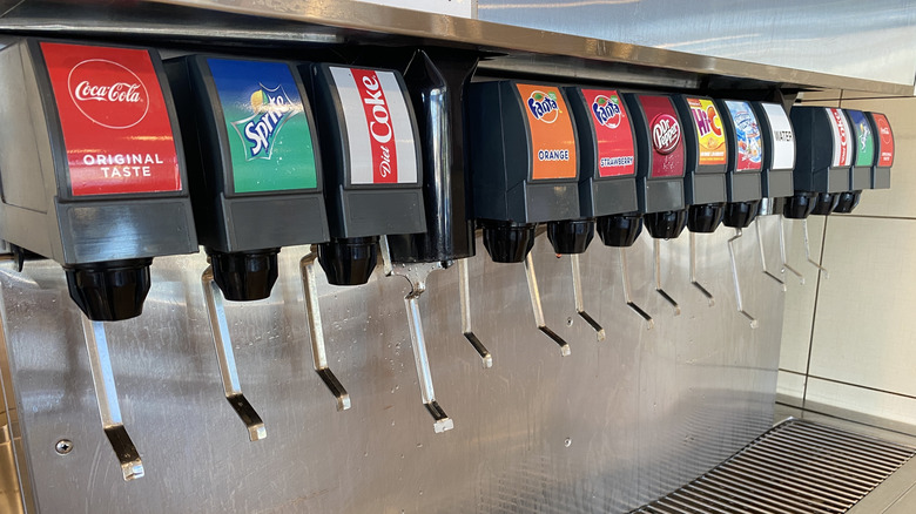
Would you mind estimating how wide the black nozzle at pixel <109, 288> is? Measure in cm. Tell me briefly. It's about 4.9 centimetres across.
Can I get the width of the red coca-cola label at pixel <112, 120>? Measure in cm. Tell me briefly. Just about 6.3 centimetres.
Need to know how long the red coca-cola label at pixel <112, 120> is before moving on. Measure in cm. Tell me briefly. About 9.4 centimetres, I think.
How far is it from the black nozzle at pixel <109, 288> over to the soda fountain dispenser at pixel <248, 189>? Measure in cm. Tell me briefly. Straight line: 10.2 centimetres.
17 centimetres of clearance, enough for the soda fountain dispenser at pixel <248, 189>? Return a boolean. True
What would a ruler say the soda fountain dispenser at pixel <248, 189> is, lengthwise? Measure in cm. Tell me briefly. Approximately 24.0 centimetres.
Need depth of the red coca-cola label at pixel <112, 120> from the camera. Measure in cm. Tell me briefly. It's 55.2 centimetres away.
